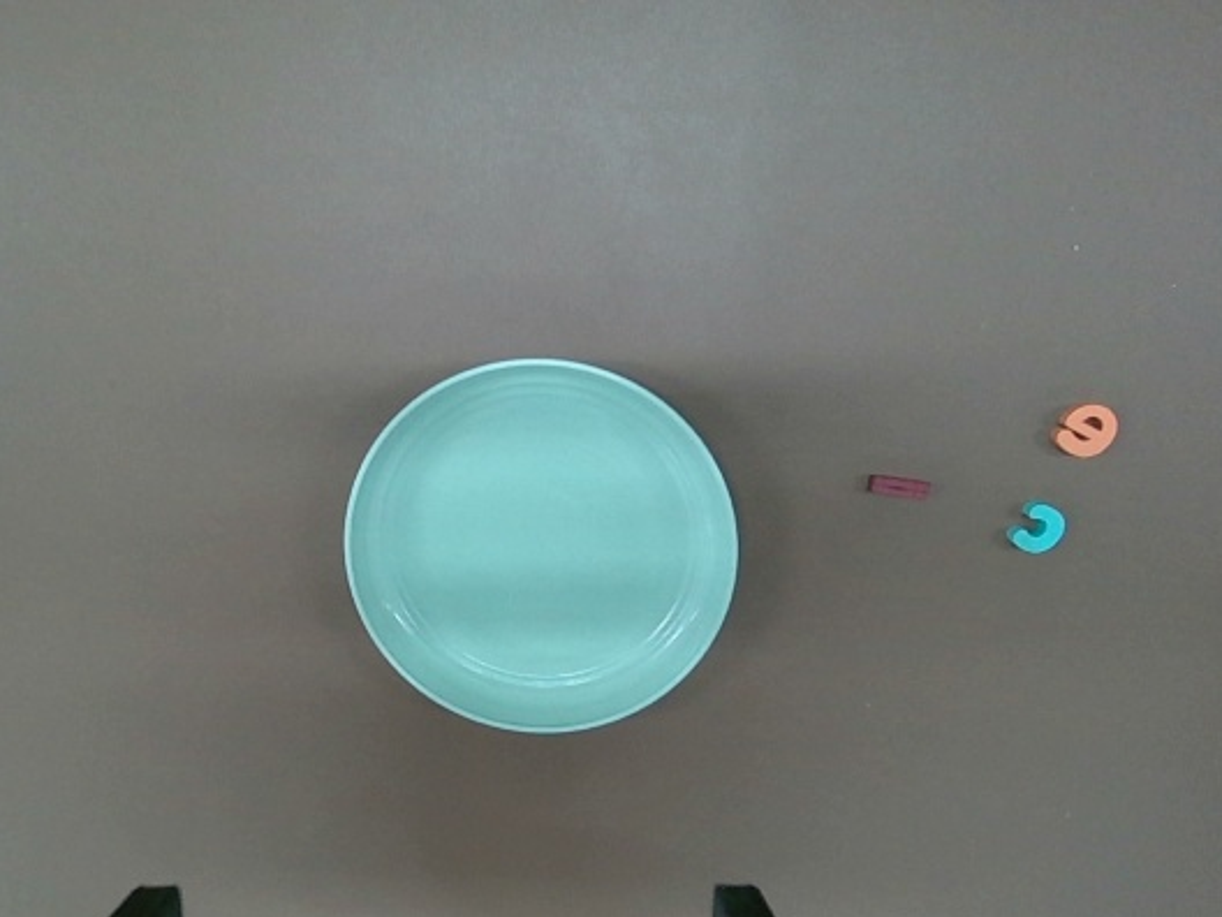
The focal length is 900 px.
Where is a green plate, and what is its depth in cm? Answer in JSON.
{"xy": [542, 522], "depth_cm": 46.5}
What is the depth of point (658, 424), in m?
0.430
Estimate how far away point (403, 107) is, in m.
0.412
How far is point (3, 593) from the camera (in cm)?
51.2
